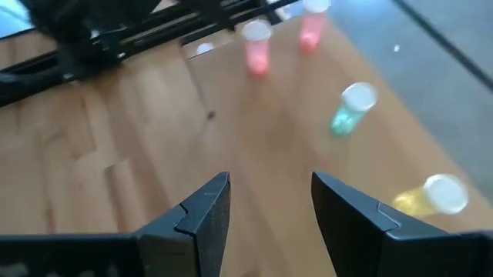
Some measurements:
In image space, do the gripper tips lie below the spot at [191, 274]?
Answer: No.
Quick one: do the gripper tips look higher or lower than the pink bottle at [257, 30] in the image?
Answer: In the image, the gripper tips appear lower than the pink bottle at [257, 30].
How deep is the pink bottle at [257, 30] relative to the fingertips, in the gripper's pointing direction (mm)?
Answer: Approx. 177 mm.
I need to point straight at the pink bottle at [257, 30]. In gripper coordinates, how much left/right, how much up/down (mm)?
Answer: Move the gripper 5 mm left and 69 mm up.
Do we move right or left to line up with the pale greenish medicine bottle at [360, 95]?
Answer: Right.
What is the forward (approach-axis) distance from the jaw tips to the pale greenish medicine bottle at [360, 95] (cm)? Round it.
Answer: 12 cm from the fingertips.
